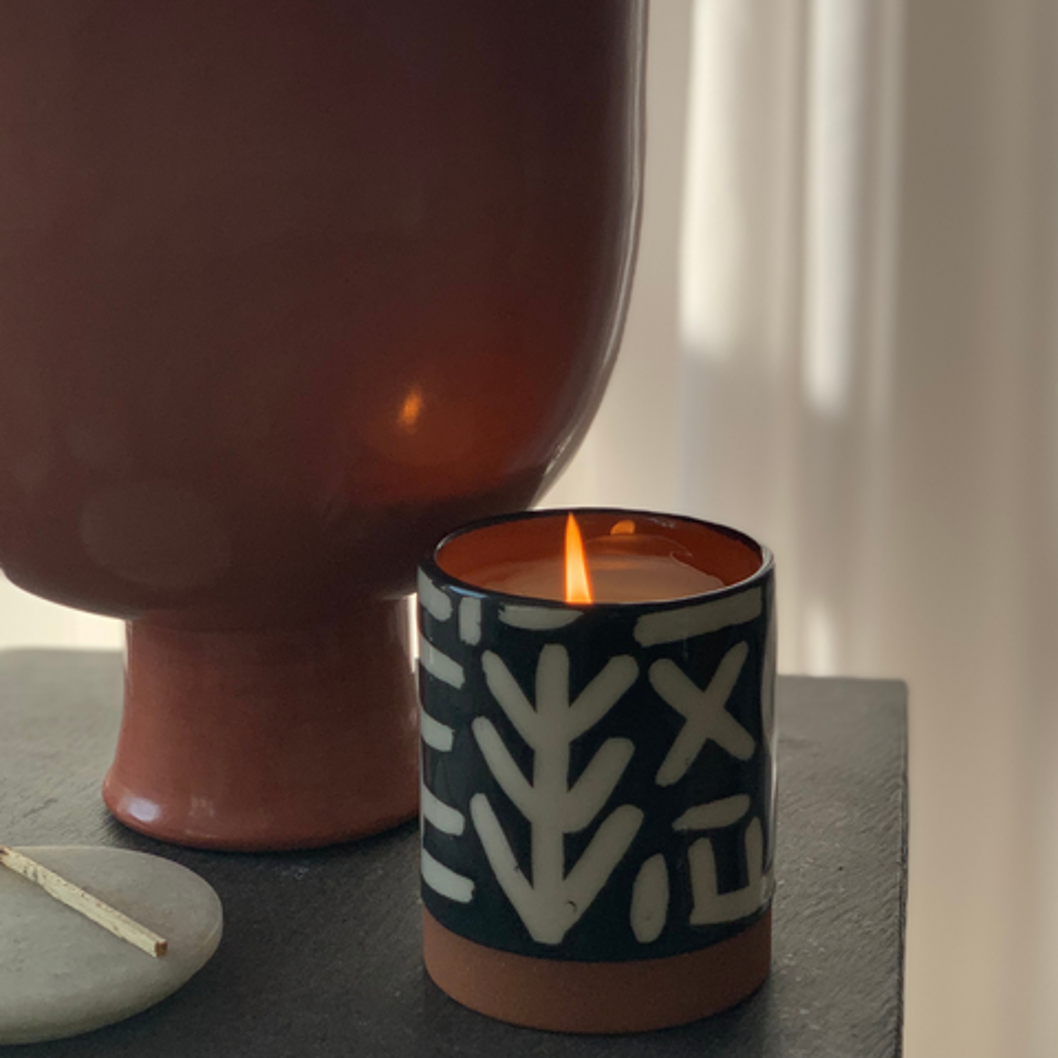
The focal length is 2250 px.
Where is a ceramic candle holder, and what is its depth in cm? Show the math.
Position in the image: (596, 776)
Edge pixels: (596, 512), (600, 1028)
Size in the image = √((600 − 596)² + (1028 − 512)²) = 516 px
Real size ≈ 11.4 cm
Distance = focal length × real size ÷ size in the image = 2250 × 11.4 ÷ 516 = 49.7 cm
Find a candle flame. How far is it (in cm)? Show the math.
Position in the image: (576, 565)
Edge pixels: (571, 516), (580, 600)
Size in the image = √((580 − 571)² + (600 − 516)²) = 84 px
Real size ≈ 2.0 cm
Distance = focal length × real size ÷ size in the image = 2250 × 2.0 ÷ 84 = 53.6 cm
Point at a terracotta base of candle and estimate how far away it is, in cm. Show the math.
Position in the image: (596, 981)
Edge pixels: (428, 973), (763, 981)
Size in the image = √((763 − 428)² + (981 − 973)²) = 335 px
Real size ≈ 7.5 cm
Distance = focal length × real size ÷ size in the image = 2250 × 7.5 ÷ 335 = 50.4 cm
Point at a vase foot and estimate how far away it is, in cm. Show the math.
Position in the image: (267, 735)
Edge pixels: (115, 757), (415, 713)
Size in the image = √((415 − 115)² + (757 − 713)²) = 303 px
Real size ≈ 8.0 cm
Distance = focal length × real size ÷ size in the image = 2250 × 8.0 ÷ 303 = 59.4 cm
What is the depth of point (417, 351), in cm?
52.3
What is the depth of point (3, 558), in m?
0.559
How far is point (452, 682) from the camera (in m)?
0.500
